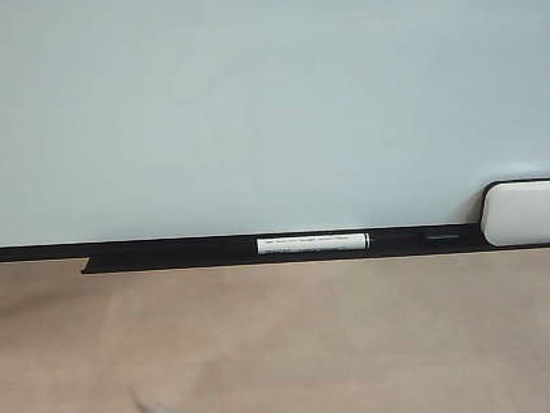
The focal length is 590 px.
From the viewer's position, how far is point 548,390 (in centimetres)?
134.1

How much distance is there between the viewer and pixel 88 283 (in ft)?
5.664

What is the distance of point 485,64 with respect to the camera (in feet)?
1.716

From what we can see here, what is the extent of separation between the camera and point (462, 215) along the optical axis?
59.2 cm

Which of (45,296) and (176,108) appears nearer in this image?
(176,108)

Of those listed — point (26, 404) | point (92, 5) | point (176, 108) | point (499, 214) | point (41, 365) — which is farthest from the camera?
point (41, 365)

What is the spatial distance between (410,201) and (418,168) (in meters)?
0.034

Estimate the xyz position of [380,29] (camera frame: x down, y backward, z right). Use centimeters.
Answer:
(-14.6, -49.9, 8.7)

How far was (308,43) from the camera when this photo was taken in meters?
0.497

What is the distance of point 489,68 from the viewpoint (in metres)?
0.525

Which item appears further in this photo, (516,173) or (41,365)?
(41,365)

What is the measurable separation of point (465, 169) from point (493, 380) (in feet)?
3.127

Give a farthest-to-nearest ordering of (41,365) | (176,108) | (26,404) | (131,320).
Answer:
(131,320) > (41,365) > (26,404) > (176,108)

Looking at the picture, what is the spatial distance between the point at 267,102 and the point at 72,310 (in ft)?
4.223

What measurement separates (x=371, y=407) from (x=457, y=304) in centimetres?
44.7

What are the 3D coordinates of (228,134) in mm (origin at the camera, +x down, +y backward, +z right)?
(-64, -527, -41)

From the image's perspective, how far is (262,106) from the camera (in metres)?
0.519

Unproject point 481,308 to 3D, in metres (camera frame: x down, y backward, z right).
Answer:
(0.267, -1.596, 0.537)

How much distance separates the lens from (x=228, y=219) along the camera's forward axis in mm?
568

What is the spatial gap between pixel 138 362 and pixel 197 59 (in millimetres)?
1097

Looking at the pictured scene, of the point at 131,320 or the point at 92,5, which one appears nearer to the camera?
the point at 92,5

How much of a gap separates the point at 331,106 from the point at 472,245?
0.194 metres

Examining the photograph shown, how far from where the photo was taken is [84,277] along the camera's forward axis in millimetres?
1755
